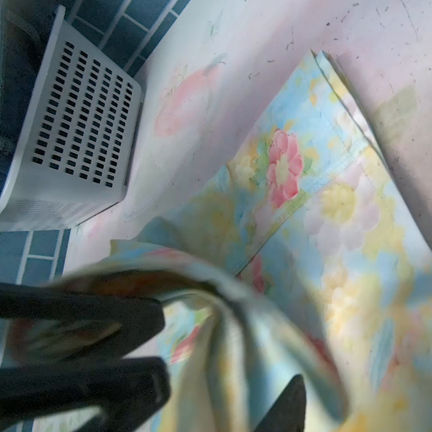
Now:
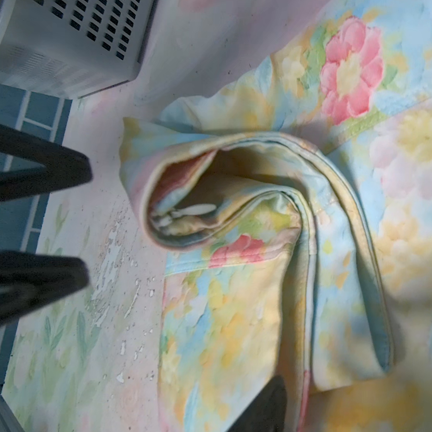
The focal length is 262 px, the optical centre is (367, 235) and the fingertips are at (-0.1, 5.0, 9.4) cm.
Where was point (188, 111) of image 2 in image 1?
[163, 224]
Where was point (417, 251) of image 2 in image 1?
[351, 294]
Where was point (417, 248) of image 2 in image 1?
[350, 291]
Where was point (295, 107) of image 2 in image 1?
[250, 200]
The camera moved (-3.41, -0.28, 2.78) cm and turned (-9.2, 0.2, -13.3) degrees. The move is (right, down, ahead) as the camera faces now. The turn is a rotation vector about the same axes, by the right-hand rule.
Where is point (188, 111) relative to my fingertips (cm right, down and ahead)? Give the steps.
In image 1: (163, 224)
Lens distortion: small, but non-square pixels can throw off triangulation
Depth ≈ 18.0 cm
Right of the camera ≈ -12.4 cm
Down from the camera ≈ -8.0 cm
From the fingertips = (right, down, depth) − fingertips = (-12.4, -8.0, 18.0) − (-0.1, 5.0, 9.4) = (-12.3, -13.0, 8.6) cm
Is that point where the fingertips would close? no
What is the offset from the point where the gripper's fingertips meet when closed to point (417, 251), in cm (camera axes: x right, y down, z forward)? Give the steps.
In image 1: (351, 294)
Lens distortion: small
Without the rotation = (351, 294) rotated by (9.2, -0.2, 13.3) degrees = (342, 246)
Shift in x = 342 − 417 = -75 px
Pixels from centre = 342 − 367 = -25 px
Depth = (focal length × move right − pixels from centre × move ahead) / shift = (262 × (-3.41) − (-25) × 2.78) / (-75) = (-893.42 − (-69.5)) / (-75) = -823.92 / (-75) = 11.0 cm
Right of the camera = (x − centre x) × depth / focal length = (417 − 367) × 11.0 / 262 = 2.1 cm
Down from the camera = (y − centre y) × depth / focal length = (251 − 235) × 11.0 / 262 = 0.7 cm
From the fingertips = (right, down, depth) − fingertips = (2.1, 0.7, 11.0) − (-0.1, 5.0, 9.4) = (2.2, -4.3, 1.6) cm
Is that point where the fingertips would close? no
